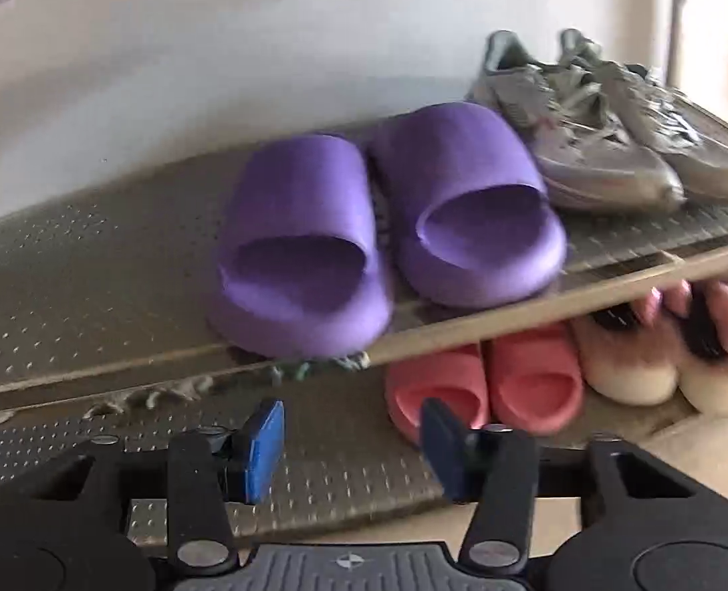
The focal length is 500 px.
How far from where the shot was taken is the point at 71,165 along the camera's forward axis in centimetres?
46.1

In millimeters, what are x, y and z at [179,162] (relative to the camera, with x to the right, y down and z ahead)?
(-196, -142, 490)

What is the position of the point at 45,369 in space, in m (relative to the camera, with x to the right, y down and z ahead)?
(-0.209, 0.050, 0.277)

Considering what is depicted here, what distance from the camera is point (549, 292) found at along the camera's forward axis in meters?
0.29

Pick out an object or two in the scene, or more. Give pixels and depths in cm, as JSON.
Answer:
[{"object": "purple slides", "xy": [430, 165], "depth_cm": 29.9}]

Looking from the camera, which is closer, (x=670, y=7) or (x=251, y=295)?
(x=251, y=295)

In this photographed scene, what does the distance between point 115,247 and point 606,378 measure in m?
0.51

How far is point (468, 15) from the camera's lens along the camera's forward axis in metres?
0.46

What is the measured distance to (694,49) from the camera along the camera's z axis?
51.1cm

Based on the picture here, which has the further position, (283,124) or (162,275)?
(283,124)

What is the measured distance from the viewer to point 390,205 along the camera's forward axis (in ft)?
1.06

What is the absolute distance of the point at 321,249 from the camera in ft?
0.95

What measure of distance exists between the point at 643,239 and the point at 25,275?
498 mm

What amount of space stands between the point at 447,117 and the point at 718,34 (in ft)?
1.80

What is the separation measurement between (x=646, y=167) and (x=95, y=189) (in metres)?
0.52

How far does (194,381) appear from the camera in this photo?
267 millimetres

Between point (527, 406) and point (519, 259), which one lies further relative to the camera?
point (527, 406)

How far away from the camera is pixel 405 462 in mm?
491
